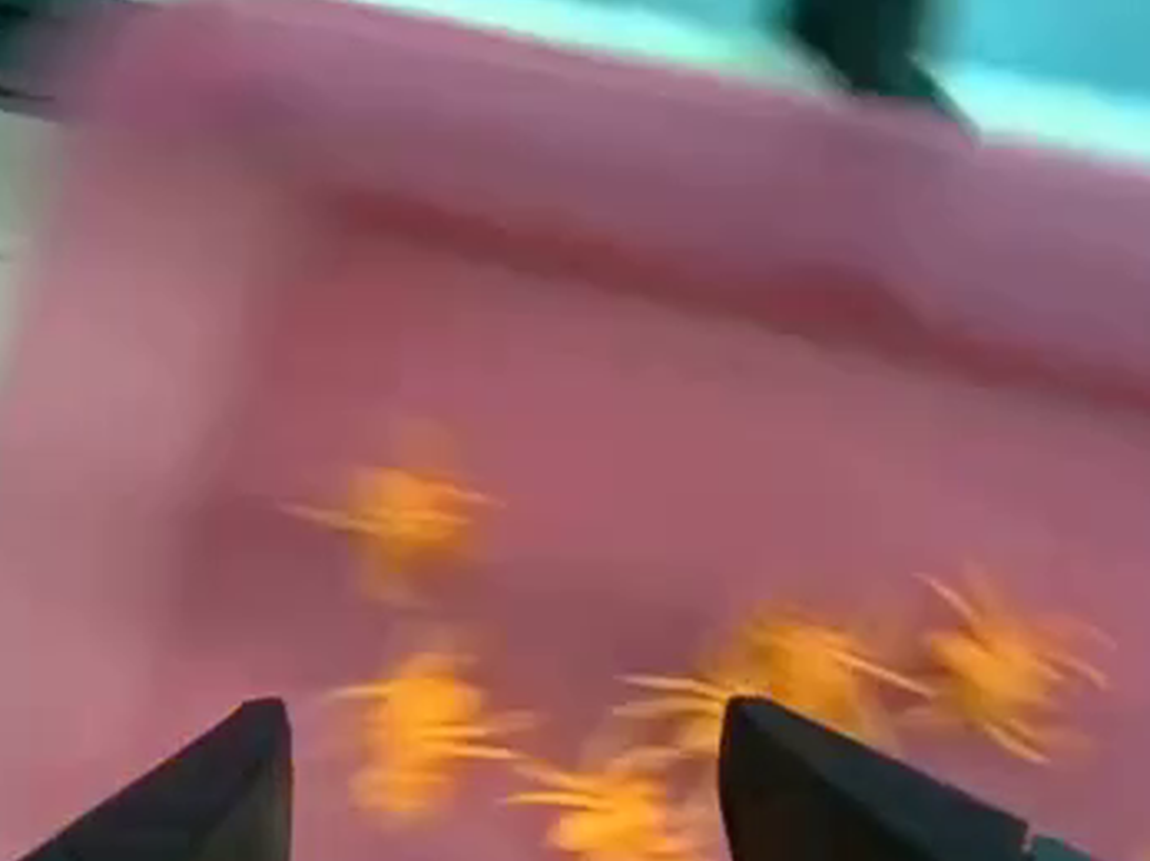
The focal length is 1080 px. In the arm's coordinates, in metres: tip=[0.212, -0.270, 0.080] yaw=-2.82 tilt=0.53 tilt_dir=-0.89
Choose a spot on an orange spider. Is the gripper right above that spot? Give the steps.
Orange spider: pixel (1009, 663)
Spot straight below the gripper: (574, 723)
Gap right in the picture ≈ 0.071 m
Gap up in the picture ≈ 0.010 m
Picture right, in the arm's axes = (cos(yaw), sin(yaw)) = (cos(-2.82), sin(-2.82)) = (-0.949, -0.316)
Picture up, in the arm's axes = (-sin(yaw), cos(yaw)) = (0.316, -0.949)
Move = gap right × picture right + gap up × picture up = 0.071 × (-0.949, -0.316) + 0.010 × (0.316, -0.949) = (-0.064, -0.032) m
New position = tip + move = (0.212, -0.270) + (-0.064, -0.032) = (0.148, -0.302) m
Length of the move = √((-0.064)² + (-0.032)²) = 0.072 m
Lined up (within 0.02 m)? 0.072 ≥ 0.02, so no
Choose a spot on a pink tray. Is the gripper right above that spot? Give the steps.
Pink tray: pixel (823, 349)
Spot straight below the gripper: (574, 723)
Gap right in the picture ≈ 0.044 m
Gap up in the picture ≈ 0.065 m
Picture right, in the arm's axes = (cos(yaw), sin(yaw)) = (cos(-2.82), sin(-2.82)) = (-0.949, -0.316)
Picture up, in the arm's axes = (-sin(yaw), cos(yaw)) = (0.316, -0.949)
Move = gap right × picture right + gap up × picture up = 0.044 × (-0.949, -0.316) + 0.065 × (0.316, -0.949) = (-0.021, -0.076) m
New position = tip + move = (0.212, -0.270) + (-0.021, -0.076) = (0.191, -0.346) m
Length of the move = √((-0.021)² + (-0.076)²) = 0.079 m
Lined up (within 0.02 m)? 0.079 ≥ 0.02, so no
